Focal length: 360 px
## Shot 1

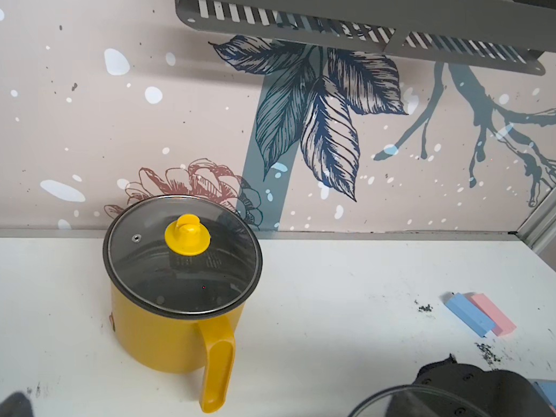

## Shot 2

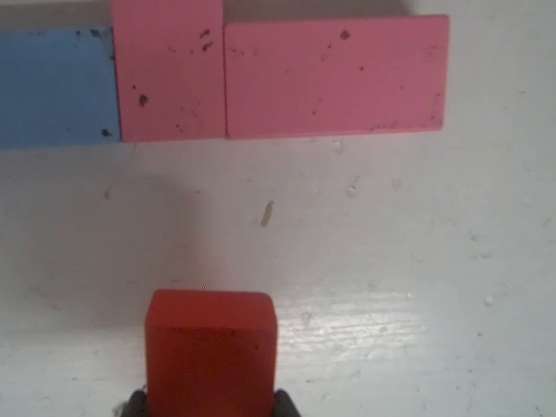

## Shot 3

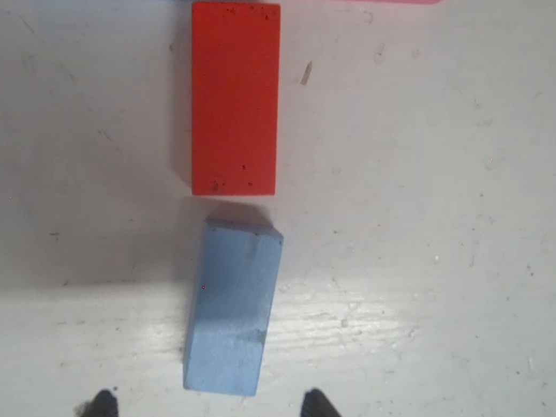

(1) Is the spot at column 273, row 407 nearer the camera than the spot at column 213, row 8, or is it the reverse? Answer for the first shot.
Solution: the spot at column 213, row 8
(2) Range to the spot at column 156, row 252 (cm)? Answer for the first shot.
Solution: 35.2 centimeters
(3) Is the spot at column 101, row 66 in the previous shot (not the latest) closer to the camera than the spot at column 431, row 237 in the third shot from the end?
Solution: yes
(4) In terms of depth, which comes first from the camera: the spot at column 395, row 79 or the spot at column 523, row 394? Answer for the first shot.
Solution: the spot at column 523, row 394
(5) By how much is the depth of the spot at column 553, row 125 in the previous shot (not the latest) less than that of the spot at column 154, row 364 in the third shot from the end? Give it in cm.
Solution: 24.8 centimeters
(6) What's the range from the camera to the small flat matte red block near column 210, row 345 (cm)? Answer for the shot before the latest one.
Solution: 7.7 centimeters
